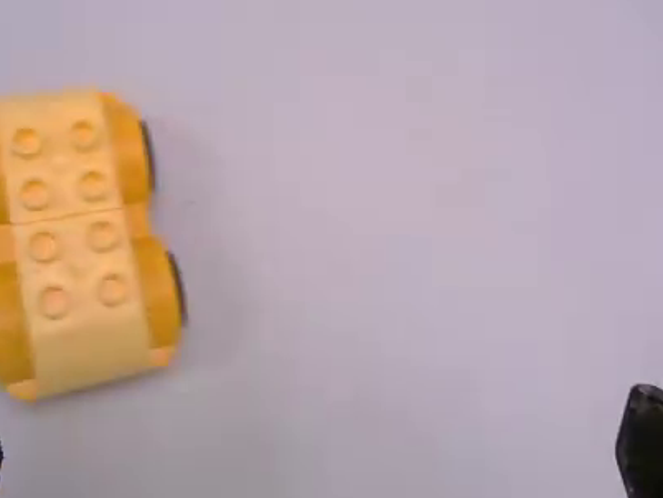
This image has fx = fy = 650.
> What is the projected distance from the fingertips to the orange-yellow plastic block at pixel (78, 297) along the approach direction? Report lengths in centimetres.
8.0 cm
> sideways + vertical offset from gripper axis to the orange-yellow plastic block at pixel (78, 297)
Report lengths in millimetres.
left by 64 mm and down by 34 mm
